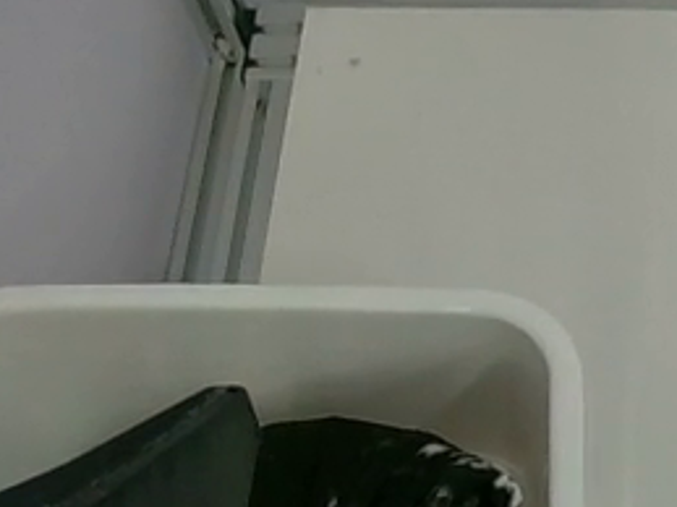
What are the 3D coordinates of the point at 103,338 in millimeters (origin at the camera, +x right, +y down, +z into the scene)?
(-98, 37, 461)

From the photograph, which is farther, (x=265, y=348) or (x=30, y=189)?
(x=30, y=189)

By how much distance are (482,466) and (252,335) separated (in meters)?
0.127

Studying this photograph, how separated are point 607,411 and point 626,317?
0.193 feet

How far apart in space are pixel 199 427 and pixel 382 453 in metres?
0.276

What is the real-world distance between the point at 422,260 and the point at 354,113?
120mm

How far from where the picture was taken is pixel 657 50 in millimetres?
656

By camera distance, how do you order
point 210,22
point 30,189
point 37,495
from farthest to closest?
point 210,22 > point 30,189 > point 37,495

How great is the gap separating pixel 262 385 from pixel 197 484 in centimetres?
34.7

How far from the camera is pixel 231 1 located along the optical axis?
2.464ft

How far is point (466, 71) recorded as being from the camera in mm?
677

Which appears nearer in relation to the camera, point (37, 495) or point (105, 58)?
point (37, 495)

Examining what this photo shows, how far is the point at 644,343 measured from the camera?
0.560 meters

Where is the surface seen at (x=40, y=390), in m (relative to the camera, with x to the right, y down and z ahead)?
(-0.130, 0.062, 0.485)

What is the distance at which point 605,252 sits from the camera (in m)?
0.593

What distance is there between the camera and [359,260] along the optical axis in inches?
24.55

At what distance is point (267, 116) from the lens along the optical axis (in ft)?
2.338

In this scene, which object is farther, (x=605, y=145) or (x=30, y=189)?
(x=605, y=145)

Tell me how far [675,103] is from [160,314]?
0.367 metres

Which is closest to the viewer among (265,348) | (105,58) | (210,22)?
(265,348)

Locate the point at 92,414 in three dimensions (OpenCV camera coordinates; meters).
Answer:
(-0.113, 0.076, 0.510)

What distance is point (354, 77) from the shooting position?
692mm

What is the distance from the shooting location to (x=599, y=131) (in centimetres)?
63.4
